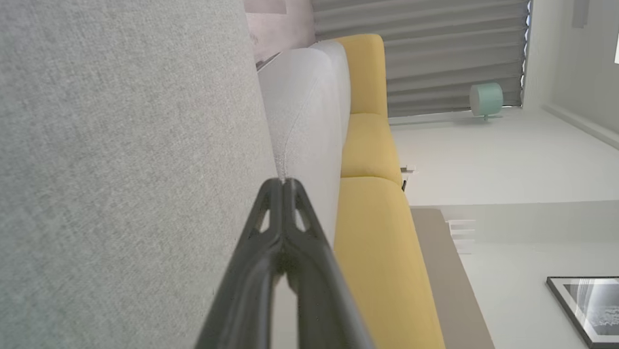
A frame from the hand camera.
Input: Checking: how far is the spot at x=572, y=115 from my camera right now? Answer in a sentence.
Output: From the lens, the spot at x=572, y=115 is about 3029mm away.
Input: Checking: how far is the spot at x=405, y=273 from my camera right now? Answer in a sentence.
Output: From the lens, the spot at x=405, y=273 is about 1120mm away.
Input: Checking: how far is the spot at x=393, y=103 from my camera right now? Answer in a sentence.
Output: From the lens, the spot at x=393, y=103 is about 3688mm away.
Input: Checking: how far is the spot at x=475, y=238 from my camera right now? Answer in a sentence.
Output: From the lens, the spot at x=475, y=238 is about 2079mm away.
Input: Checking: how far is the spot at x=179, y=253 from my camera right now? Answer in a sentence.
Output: From the lens, the spot at x=179, y=253 is about 196mm away.
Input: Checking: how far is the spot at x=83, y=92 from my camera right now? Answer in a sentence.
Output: From the lens, the spot at x=83, y=92 is about 134mm away.
